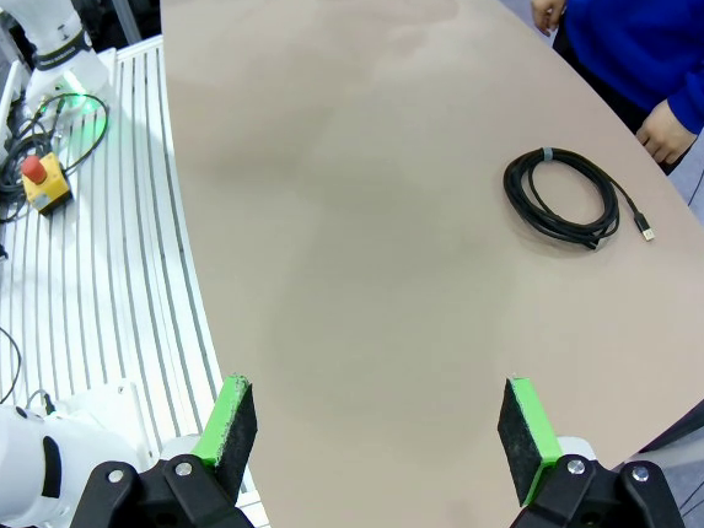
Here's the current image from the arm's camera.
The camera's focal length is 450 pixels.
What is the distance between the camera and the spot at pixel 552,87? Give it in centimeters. 56.7
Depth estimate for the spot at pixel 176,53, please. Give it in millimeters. 630
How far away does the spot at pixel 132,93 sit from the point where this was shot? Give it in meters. 0.812
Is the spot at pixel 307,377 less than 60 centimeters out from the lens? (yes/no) yes
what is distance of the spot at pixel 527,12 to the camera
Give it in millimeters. 2279
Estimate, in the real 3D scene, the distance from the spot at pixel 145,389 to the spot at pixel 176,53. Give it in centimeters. 51.7
